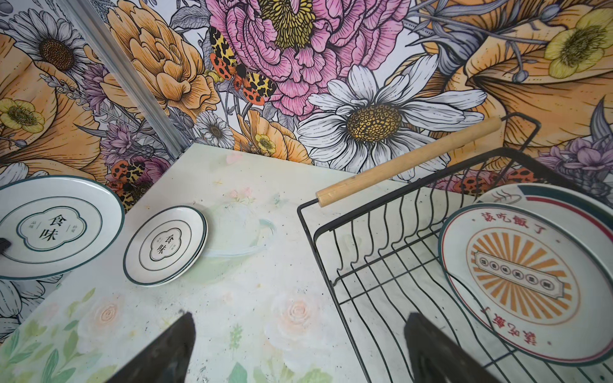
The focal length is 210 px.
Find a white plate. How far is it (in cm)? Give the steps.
Pixel: (60, 213)
Opposite edges: (62, 176), (62, 273)
Size in pixels = 273 - 176 = 97 px
Real size ≈ 16.5 cm
Distance = focal length × real size / size in pixels = 210 × 16.5 / 97 = 35.7 cm
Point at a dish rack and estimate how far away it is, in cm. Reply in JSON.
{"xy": [375, 251], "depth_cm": 40.4}
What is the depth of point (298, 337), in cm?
34.6
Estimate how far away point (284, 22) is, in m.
0.352
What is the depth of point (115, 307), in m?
0.430
